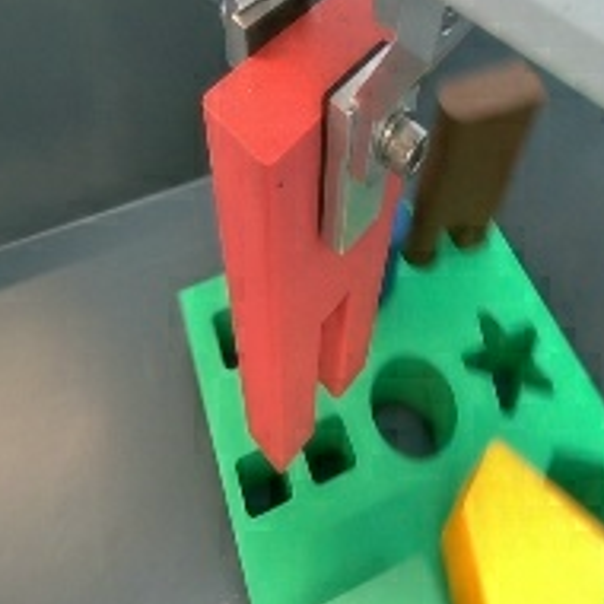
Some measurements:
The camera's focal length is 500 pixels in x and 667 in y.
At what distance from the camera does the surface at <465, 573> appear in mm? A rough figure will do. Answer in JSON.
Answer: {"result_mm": 232}
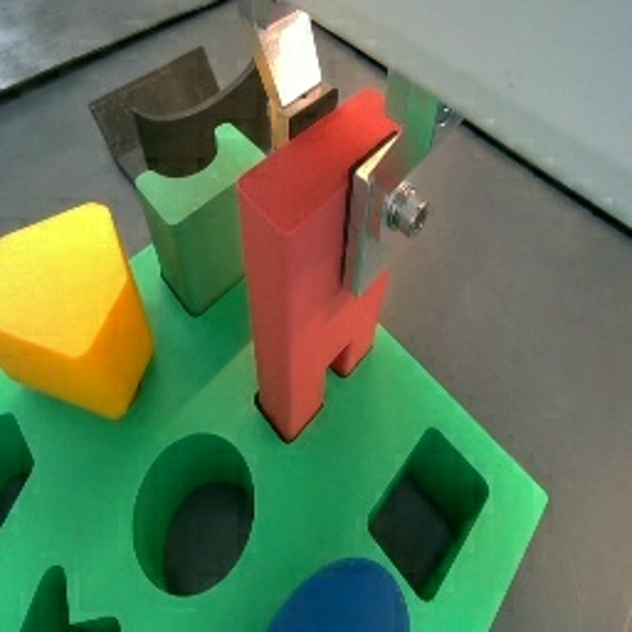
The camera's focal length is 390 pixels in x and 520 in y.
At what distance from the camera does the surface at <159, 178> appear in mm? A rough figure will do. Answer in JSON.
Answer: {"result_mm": 190}
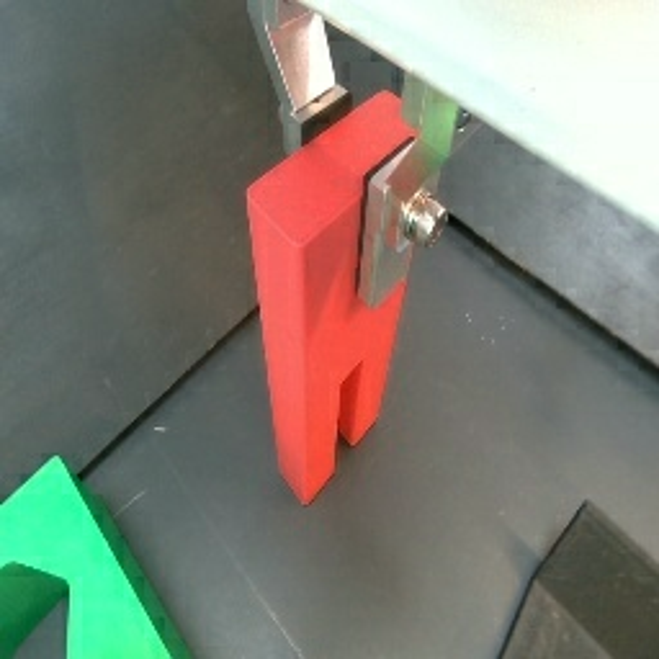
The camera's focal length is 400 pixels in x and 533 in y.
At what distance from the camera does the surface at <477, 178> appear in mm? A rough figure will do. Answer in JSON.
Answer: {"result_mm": 321}
